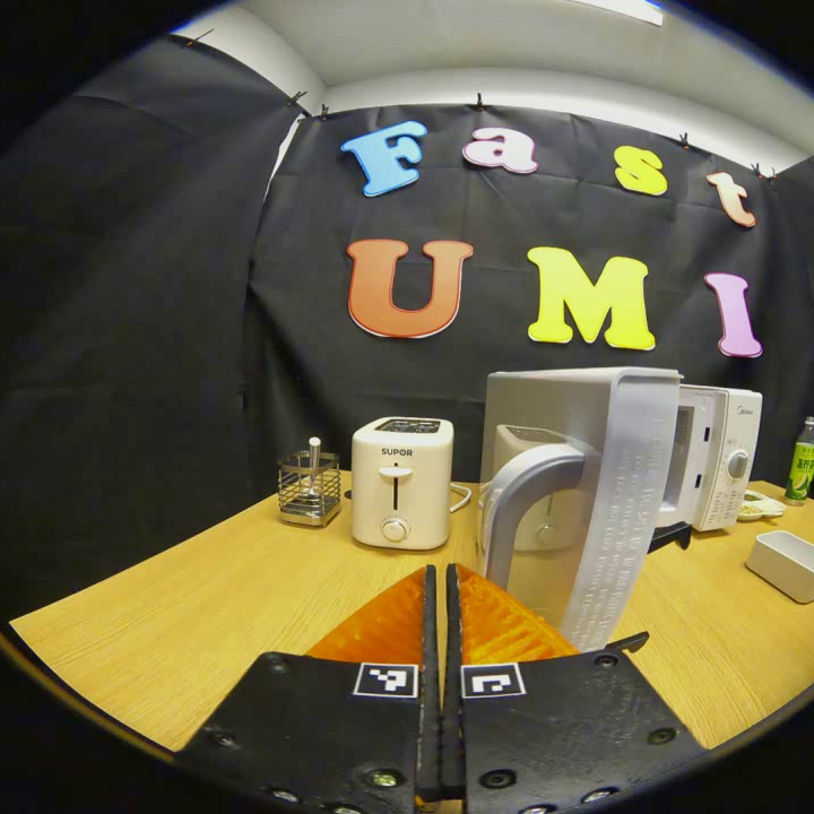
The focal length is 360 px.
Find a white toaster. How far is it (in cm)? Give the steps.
Location: (400, 444)
Endpoints: (352, 480), (449, 484)
Apparent size = sqrt((449 - 352)^2 + (484 - 480)^2) = 97 px
Real size: about 11.4 cm
Distance = focal length * real size / apparent size = 360 * 11.4 / 97 = 42.3 cm
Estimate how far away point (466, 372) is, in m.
0.82
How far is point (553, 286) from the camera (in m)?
0.80
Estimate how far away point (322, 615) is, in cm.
26.5
